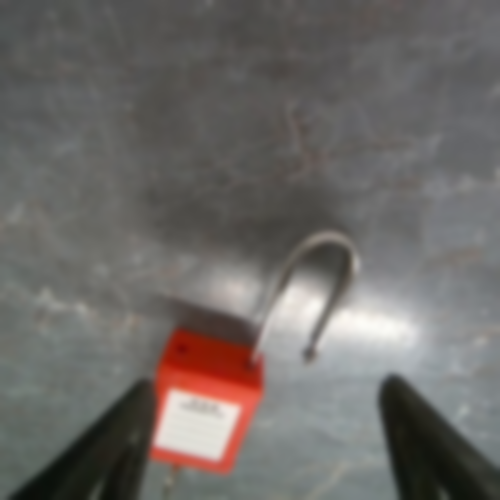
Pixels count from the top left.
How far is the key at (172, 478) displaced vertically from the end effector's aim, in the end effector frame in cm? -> down by 8.4 cm
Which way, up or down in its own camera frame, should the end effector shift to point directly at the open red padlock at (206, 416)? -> down
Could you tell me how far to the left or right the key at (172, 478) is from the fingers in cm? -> left by 4.9 cm
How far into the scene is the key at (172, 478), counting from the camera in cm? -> 14.7 cm
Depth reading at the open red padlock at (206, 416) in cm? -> 10.5 cm
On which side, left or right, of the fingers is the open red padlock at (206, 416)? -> left
